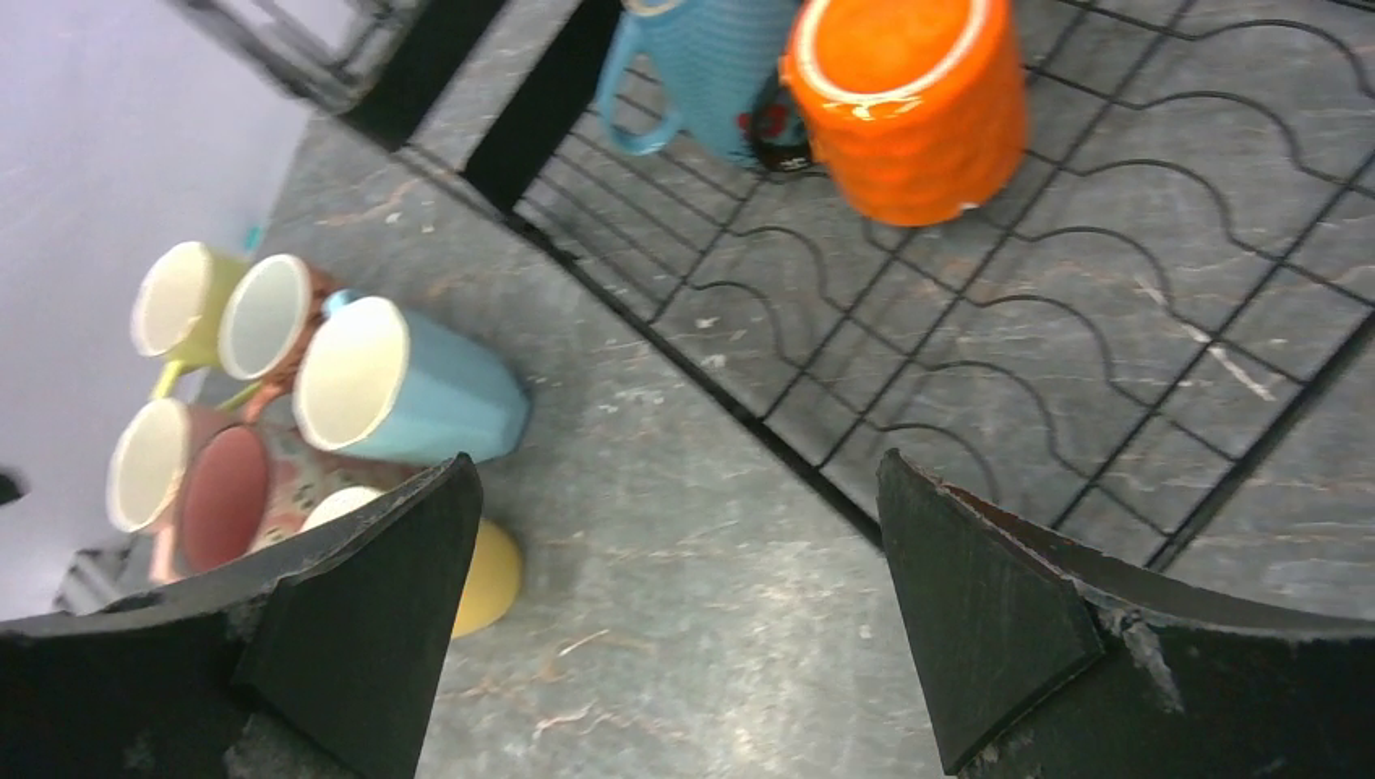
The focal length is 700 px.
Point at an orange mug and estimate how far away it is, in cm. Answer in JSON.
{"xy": [900, 68], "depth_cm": 25.8}
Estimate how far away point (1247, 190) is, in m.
0.290
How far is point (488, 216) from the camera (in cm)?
50.7
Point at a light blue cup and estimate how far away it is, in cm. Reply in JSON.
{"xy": [407, 396], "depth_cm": 34.7}
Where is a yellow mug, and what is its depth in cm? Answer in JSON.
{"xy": [193, 276], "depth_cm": 46.7}
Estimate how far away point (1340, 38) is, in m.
0.287
